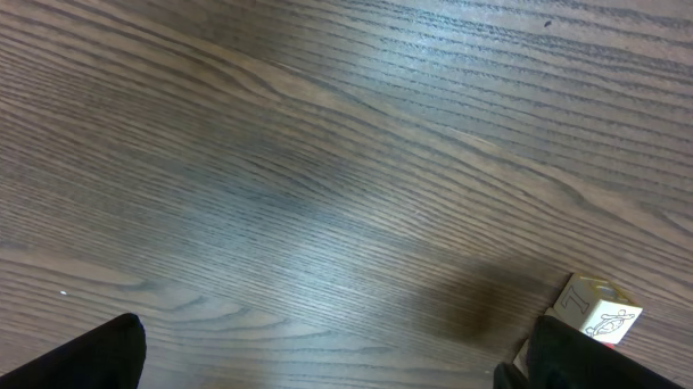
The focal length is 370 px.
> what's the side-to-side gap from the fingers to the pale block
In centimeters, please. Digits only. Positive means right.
17
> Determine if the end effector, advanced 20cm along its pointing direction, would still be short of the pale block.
no
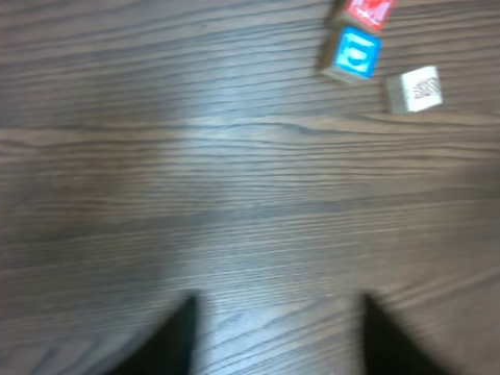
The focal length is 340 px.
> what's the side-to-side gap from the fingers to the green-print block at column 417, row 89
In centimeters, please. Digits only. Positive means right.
11
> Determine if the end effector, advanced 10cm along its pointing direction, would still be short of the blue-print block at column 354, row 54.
yes
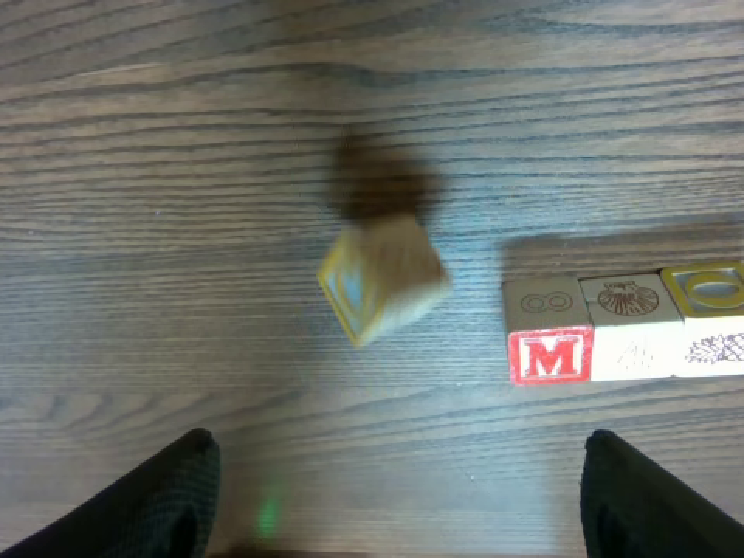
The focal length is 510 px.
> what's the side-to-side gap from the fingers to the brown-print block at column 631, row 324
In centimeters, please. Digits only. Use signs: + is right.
9
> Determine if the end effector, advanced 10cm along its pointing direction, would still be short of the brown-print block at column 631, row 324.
no
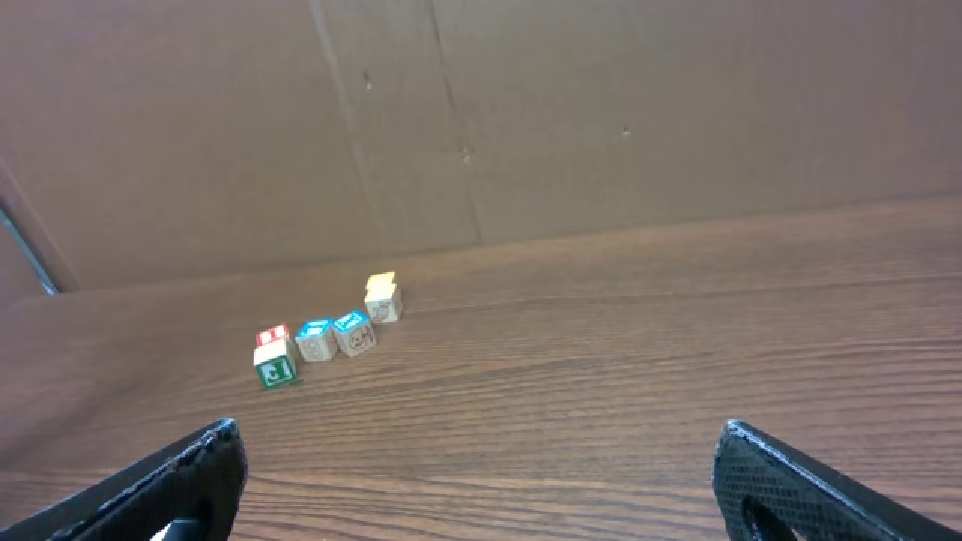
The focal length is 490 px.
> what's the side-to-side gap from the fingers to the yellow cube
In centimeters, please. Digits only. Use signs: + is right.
-10
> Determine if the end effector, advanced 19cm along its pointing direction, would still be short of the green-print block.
yes
